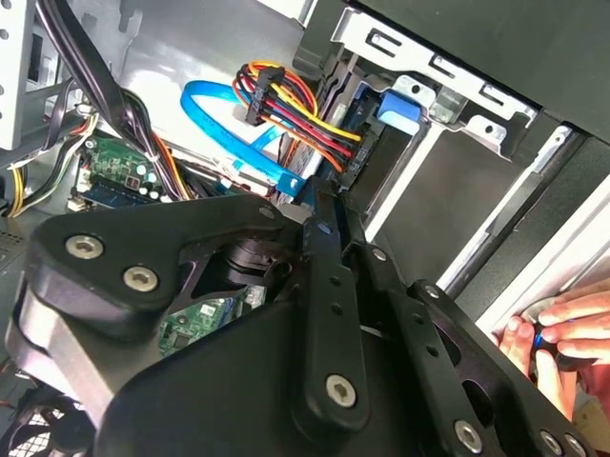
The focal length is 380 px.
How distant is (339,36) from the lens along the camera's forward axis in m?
0.13

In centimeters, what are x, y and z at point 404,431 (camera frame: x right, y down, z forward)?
(1.9, 3.8, 6.9)

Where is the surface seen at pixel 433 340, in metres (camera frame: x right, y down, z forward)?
(0.030, 0.026, 0.086)

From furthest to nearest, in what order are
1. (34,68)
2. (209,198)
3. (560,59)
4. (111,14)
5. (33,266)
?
(34,68) → (111,14) → (560,59) → (209,198) → (33,266)

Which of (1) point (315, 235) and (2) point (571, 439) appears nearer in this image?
(2) point (571, 439)

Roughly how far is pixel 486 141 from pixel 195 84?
13.0 centimetres

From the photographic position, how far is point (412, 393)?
74mm

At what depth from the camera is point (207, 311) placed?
1.250 ft

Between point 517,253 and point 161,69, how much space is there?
10.66 inches

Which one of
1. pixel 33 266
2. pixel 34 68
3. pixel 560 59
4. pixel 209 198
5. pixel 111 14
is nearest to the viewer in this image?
pixel 33 266

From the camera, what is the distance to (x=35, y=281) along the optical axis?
6.3 centimetres

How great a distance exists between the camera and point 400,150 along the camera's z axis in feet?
0.53

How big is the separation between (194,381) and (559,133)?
156 mm

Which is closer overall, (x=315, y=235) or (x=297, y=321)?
(x=297, y=321)

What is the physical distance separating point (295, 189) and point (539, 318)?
1.170 ft

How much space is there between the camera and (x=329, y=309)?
8.0cm

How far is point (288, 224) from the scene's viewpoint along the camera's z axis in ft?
0.39

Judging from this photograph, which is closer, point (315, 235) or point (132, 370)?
point (132, 370)

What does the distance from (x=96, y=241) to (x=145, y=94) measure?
0.865 ft

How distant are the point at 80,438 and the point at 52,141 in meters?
0.25

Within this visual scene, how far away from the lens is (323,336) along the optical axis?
0.07 meters

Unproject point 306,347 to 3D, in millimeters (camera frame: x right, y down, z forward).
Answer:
(1, 22, 68)

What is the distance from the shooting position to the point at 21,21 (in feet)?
0.42
